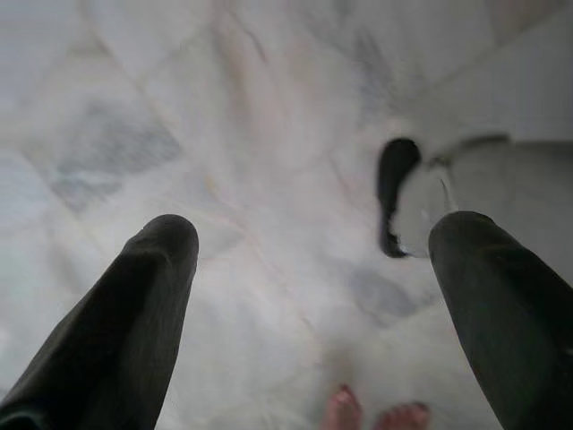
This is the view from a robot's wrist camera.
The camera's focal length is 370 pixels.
Prompt: Camera distance of the pale marble floor located at [224, 133]?
A) 39.0 centimeters
B) 60.6 centimeters
Response: B

Prompt: What's the distance from my viewpoint to pixel [279, 150]?
A) 60.7 centimeters
B) 28.9 centimeters
Response: A

Prompt: Distance of pixel [176, 130] from the lens?
A) 60.9 centimeters
B) 29.6 centimeters
Response: A

Prompt: Estimate the true distance between pixel [176, 130] and the pale marble floor located at [224, 133].
A) 8.1 centimeters
B) 15.0 centimeters
C) 27.8 centimeters
Response: A

Prompt: Given 100 centimeters, is pixel [309, 329] nearer the camera than that?
A) Yes
B) No
Response: A

Prompt: What distance separates pixel [393, 108] from pixel [309, 329]?
A) 21.5 centimeters
B) 41.3 centimeters
Response: B

